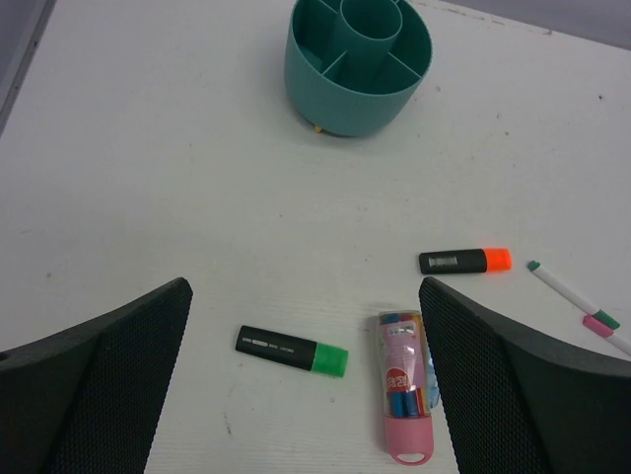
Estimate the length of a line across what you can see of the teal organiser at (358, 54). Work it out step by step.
Real size ≈ 14.7 cm
Edges: (285, 68), (428, 68)
Size in the image = 428 - 285 = 143 px
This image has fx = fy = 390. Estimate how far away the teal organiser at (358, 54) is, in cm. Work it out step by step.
Distance from the camera = focal length × real size / size in the image = 390 × 14.7 / 143 = 40.1 cm
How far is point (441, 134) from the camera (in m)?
0.481
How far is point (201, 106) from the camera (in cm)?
42.8
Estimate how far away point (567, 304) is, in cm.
44.3
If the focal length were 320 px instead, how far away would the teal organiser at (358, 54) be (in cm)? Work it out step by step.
Distance from the camera = focal length × real size / size in the image = 320 × 14.7 / 143 = 32.9 cm
